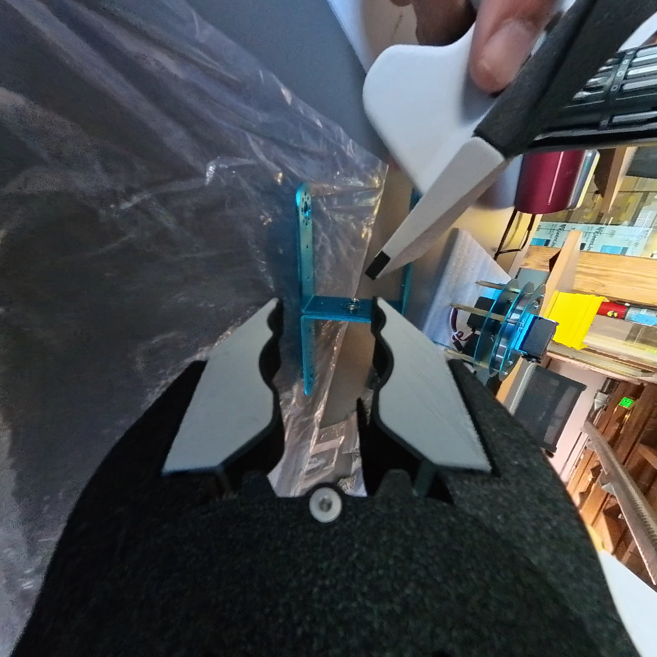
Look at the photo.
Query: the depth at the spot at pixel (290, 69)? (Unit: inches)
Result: Roughly 4.7in.
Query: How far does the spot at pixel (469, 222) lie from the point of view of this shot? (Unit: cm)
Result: Roughly 30.3cm.
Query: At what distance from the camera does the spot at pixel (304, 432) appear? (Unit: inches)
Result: Roughly 8.5in.
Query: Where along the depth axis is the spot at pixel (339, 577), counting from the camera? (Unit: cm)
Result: Roughly 4.3cm.
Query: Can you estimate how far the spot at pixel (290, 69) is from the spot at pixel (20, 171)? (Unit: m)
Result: Roughly 0.107m.
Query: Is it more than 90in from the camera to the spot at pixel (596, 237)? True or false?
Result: True.
